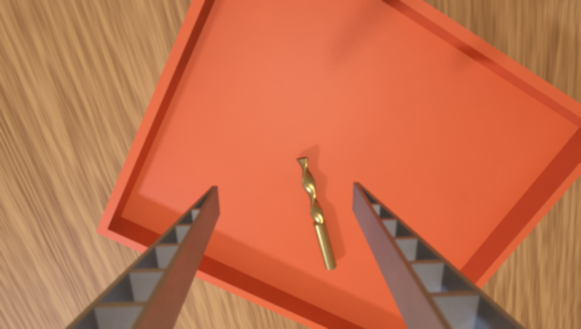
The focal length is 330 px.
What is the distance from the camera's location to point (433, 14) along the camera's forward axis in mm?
167

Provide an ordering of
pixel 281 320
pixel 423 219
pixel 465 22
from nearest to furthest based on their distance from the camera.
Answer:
pixel 465 22 < pixel 423 219 < pixel 281 320

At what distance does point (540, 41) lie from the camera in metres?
0.19

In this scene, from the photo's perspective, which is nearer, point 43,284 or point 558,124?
point 558,124

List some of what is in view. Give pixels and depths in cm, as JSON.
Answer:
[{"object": "tray", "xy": [351, 121], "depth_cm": 20.2}]

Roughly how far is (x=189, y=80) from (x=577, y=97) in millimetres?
237

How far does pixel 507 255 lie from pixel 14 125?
1.067 ft

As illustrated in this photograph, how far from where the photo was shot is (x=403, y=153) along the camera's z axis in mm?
208

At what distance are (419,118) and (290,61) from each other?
8.7 cm

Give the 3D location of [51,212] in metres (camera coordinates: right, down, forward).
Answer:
(-0.164, 0.033, 0.224)

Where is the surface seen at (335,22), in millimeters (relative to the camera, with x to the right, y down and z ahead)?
(25, -80, 184)

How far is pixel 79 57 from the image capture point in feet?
0.63

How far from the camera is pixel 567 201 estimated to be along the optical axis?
8.72 inches

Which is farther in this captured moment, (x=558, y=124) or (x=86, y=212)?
(x=86, y=212)

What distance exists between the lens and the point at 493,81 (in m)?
0.19

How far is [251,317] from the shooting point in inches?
9.90

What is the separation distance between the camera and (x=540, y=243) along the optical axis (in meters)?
0.23

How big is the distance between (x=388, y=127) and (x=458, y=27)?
64mm
